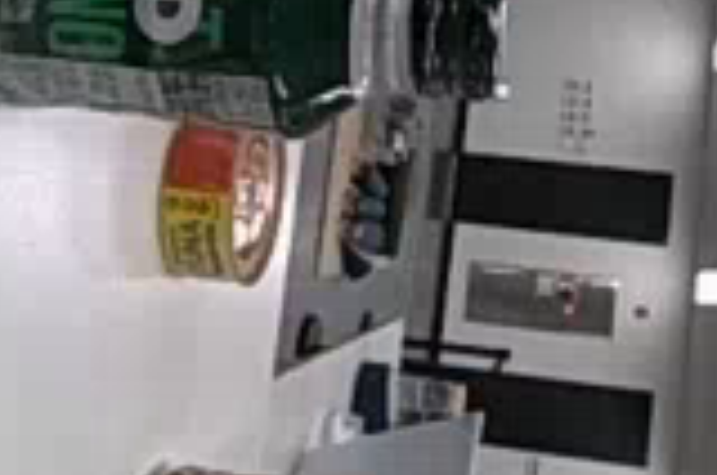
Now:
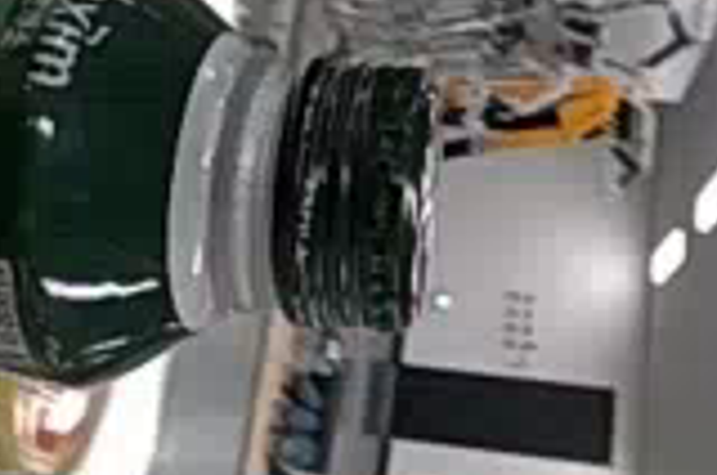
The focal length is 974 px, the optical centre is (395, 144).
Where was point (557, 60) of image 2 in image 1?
out of view
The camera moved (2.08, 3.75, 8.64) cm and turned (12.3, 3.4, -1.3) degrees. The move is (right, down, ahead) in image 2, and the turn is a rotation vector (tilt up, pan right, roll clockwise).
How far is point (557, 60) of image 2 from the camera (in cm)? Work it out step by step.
Match in image 1: out of view, so can't triangulate
Depth by eye ≈ 420.4 cm
